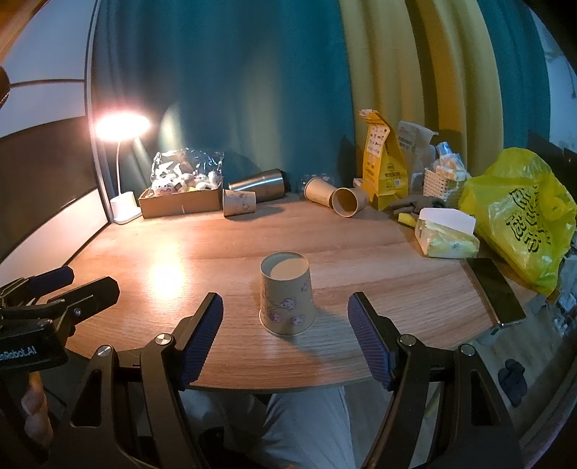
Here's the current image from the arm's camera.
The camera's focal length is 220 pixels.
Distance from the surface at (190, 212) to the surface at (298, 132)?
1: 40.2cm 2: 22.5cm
1

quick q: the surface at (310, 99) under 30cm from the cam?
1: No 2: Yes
1

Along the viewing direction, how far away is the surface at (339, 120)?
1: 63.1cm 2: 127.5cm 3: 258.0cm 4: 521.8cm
1

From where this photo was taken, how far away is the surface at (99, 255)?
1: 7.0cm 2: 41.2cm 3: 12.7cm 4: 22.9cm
2

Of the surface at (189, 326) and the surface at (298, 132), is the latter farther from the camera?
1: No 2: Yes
2

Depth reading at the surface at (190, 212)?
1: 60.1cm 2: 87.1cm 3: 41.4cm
1

